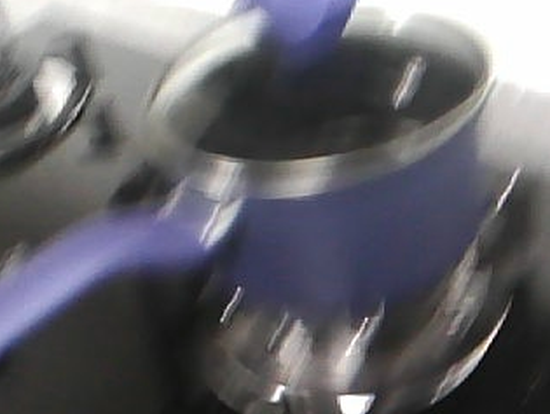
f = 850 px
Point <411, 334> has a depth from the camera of 44.3 centimetres.
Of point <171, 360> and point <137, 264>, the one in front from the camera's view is point <137, 264>.
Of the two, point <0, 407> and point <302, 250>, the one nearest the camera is point <302, 250>.
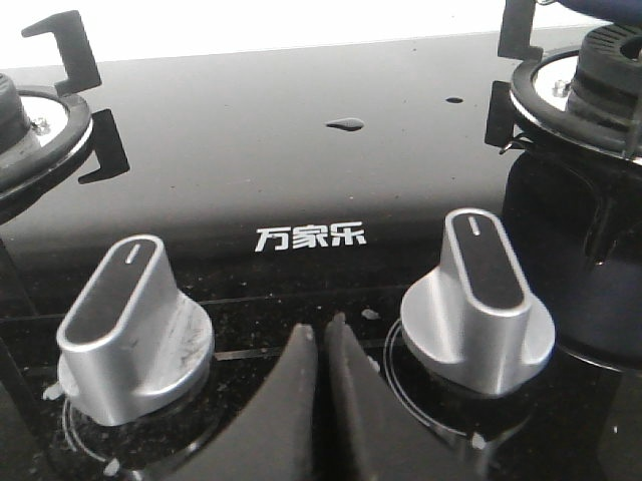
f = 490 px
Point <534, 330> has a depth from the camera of 13.9 centimetres.
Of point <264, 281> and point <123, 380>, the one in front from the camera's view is point <123, 380>.
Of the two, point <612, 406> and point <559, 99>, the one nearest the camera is point <612, 406>.
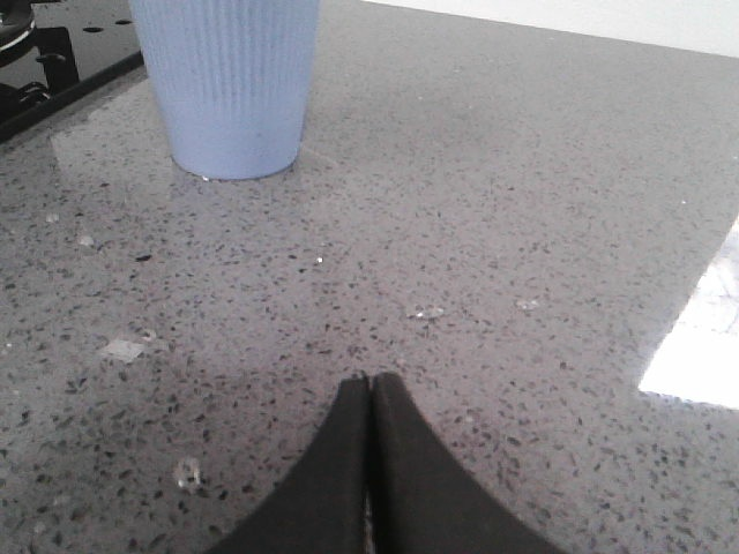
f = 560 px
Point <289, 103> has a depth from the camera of 22.3 centimetres.
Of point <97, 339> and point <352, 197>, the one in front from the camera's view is point <97, 339>.
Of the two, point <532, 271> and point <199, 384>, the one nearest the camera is point <199, 384>.
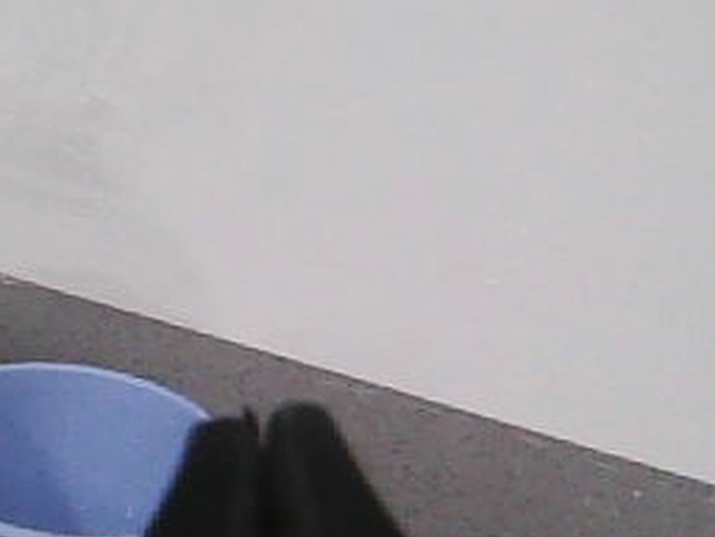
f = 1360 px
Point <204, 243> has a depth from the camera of 62.9 centimetres.
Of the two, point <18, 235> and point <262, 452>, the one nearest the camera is point <262, 452>.
